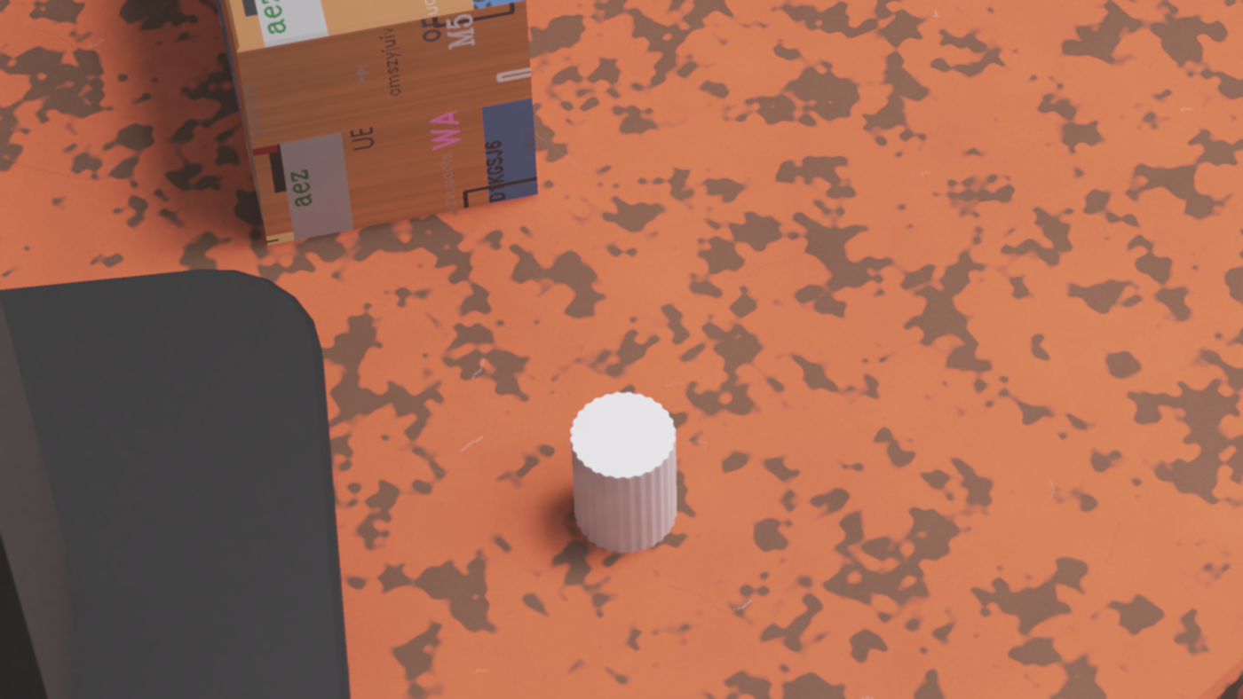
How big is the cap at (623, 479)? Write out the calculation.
Real span ≈ 3.4 cm
Opposite edges: (622, 394), (625, 551)
Apparent span = √((625 − 622)² + (551 − 394)²) = 157 px
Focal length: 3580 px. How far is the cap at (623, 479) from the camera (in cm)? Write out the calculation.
Distance from the camera = focal length × real span / apparent span = 3580 × 3.4 / 157 = 77.5 cm
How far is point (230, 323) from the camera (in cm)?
78.4
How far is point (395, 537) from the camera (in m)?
0.761
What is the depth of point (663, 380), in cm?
78.5
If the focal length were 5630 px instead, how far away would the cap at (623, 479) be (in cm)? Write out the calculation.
Distance from the camera = focal length × real span / apparent span = 5630 × 3.4 / 157 = 121.9 cm
